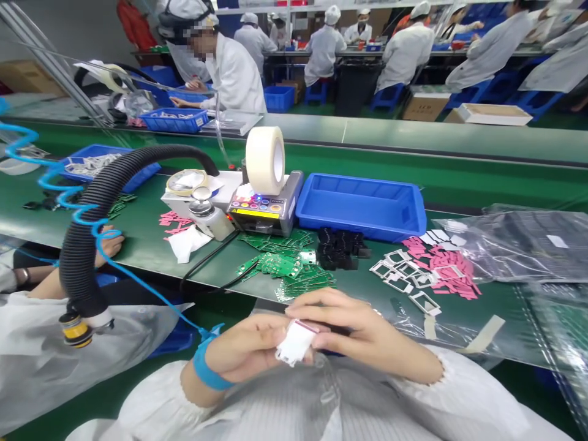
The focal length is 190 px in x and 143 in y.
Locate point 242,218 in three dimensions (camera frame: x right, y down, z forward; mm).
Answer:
(-100, -4, 361)

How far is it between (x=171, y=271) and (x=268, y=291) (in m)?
0.207

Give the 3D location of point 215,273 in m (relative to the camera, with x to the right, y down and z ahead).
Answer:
(-0.226, 0.202, 0.537)

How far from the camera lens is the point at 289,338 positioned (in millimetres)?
190

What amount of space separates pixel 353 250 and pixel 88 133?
1.449 meters

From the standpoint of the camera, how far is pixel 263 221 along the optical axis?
0.351 metres

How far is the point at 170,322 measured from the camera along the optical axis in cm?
66.3

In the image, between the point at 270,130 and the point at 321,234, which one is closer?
the point at 270,130

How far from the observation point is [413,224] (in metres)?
0.411

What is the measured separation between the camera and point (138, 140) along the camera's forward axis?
96.4 centimetres

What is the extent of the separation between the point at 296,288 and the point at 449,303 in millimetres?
266

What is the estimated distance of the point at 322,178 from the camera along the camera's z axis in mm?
489

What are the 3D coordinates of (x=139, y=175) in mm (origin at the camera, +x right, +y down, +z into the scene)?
(-474, -183, 538)

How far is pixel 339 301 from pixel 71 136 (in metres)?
1.612

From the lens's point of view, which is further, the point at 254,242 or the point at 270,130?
the point at 254,242

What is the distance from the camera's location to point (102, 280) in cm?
61.5

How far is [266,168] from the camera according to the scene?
25.1cm

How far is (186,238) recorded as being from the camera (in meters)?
0.406

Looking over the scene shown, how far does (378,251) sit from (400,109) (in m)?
4.332

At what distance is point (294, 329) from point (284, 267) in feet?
0.584
